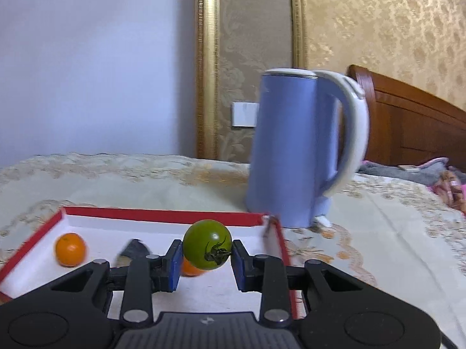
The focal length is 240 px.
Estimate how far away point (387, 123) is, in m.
0.79
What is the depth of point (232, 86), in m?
0.81
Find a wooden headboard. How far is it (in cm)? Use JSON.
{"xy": [406, 140], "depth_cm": 80.7}
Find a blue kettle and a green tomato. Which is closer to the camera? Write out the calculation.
Blue kettle: at (293, 178), depth ≈ 32.3 cm
Green tomato: at (206, 241), depth ≈ 13.2 cm
Depths: 13.2 < 32.3
Answer: green tomato
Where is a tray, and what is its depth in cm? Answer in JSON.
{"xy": [106, 229], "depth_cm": 33.6}
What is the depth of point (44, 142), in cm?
94.2
